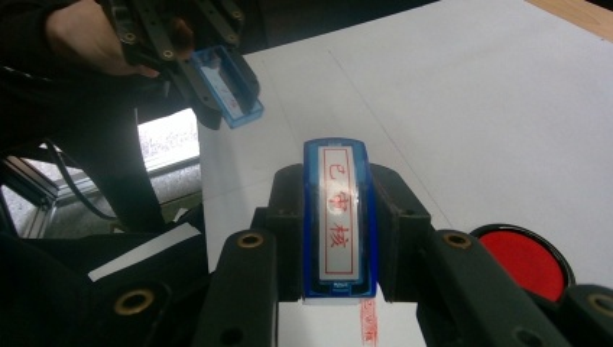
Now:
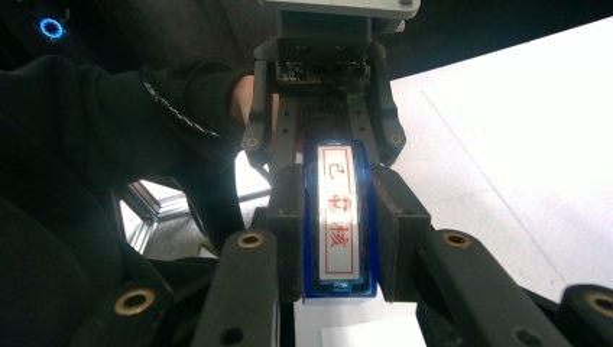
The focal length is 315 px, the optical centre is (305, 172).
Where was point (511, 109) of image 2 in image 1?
[408, 70]
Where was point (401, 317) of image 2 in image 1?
hidden
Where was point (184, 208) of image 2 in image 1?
[89, 189]
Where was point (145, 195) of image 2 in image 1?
[36, 178]
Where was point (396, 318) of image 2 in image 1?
hidden
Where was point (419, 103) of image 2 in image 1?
[330, 65]
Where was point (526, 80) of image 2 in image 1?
[422, 44]
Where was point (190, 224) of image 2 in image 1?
[98, 205]
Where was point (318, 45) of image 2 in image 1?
out of view
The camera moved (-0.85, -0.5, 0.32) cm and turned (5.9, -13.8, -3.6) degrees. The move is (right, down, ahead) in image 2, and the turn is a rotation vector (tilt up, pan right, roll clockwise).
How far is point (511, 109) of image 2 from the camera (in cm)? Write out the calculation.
Match in image 1: (408, 70)
Lens distortion: small
Without the rotation = (408, 70) rotated by (-5.9, 13.8, 3.6) degrees = (503, 105)
Parallax in x = 503 - 511 = -8 px, too small to triangulate
Depth by eye ≈ 36.2 cm
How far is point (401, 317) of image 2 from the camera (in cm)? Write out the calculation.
Match in image 1: hidden, so can't triangulate
Depth by eye ≈ 23.3 cm
